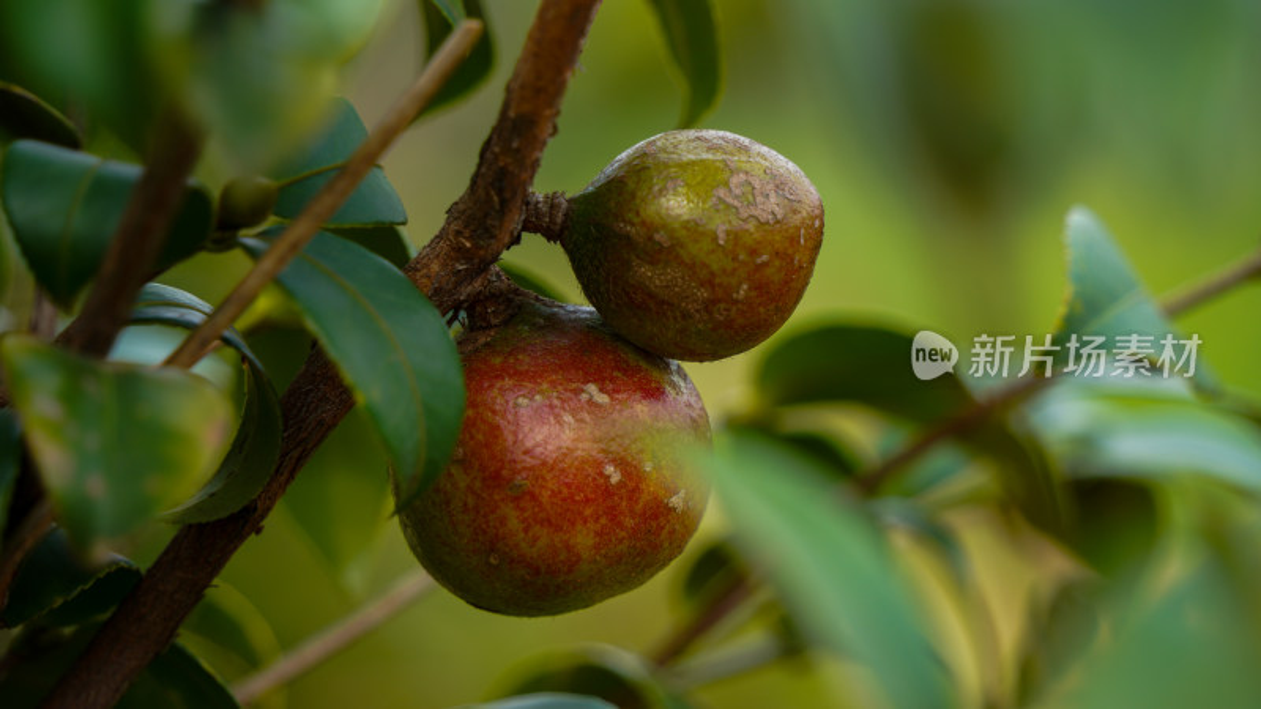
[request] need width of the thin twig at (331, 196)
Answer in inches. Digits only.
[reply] 0.1
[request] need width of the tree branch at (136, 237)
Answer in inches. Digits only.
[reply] 0.2
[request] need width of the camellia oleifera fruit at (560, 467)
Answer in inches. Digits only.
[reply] 1.6
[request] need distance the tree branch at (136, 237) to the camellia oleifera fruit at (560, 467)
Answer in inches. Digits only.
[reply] 3.0
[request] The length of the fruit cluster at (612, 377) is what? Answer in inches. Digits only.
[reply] 2.9
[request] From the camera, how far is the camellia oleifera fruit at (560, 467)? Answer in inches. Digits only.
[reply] 9.4
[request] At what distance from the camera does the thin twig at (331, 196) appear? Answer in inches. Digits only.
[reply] 7.8
